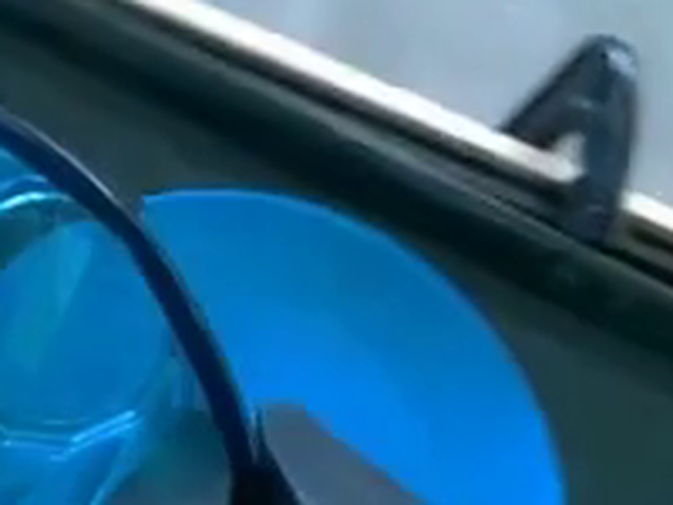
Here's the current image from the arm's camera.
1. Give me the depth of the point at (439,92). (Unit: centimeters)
159.1 centimeters
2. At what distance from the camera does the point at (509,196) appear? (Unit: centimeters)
48.4 centimeters
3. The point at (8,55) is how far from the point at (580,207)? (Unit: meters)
0.248 meters
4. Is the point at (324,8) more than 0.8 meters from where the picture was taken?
yes
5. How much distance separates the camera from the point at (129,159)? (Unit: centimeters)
45.4 centimeters
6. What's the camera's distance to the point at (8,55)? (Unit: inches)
17.8 inches
